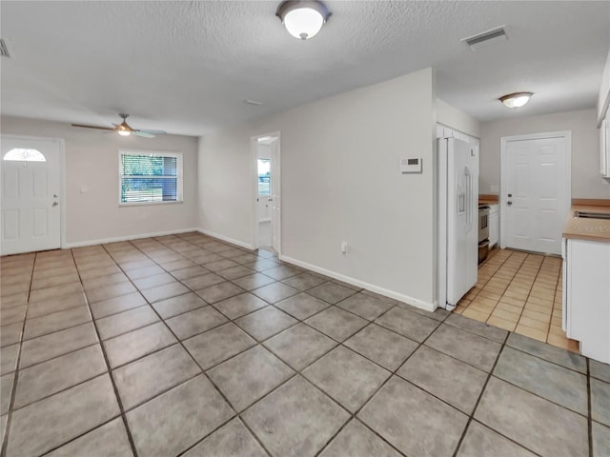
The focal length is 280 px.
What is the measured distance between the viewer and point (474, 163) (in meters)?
3.33

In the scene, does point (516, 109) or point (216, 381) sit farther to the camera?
point (516, 109)

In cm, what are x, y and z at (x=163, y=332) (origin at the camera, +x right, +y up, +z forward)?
(-125, -92, 250)

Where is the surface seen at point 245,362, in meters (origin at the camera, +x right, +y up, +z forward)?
(-0.44, -0.99, 2.10)

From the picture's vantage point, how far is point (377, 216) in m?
3.27

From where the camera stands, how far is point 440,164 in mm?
2842

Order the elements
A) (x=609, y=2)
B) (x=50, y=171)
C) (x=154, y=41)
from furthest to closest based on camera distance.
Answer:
1. (x=50, y=171)
2. (x=154, y=41)
3. (x=609, y=2)

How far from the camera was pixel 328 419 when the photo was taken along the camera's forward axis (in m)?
1.60

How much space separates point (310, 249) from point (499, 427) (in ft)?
9.68

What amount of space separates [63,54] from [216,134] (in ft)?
12.3

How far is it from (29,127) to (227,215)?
370 centimetres

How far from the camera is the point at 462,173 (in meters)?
2.98

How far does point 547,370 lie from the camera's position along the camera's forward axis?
1.99 metres

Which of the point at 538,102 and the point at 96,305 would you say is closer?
the point at 96,305

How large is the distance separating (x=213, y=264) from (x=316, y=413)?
3.27 m

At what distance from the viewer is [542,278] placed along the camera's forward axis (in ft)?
12.4

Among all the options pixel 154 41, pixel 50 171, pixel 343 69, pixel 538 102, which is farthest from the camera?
pixel 50 171

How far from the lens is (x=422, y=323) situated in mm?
2650

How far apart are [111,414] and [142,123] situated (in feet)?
16.9

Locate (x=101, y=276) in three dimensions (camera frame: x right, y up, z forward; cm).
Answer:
(-284, -67, 396)

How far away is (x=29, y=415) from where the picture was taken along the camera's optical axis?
1.61 meters

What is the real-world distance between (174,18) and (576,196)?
589 cm

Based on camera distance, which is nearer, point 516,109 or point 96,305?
point 96,305
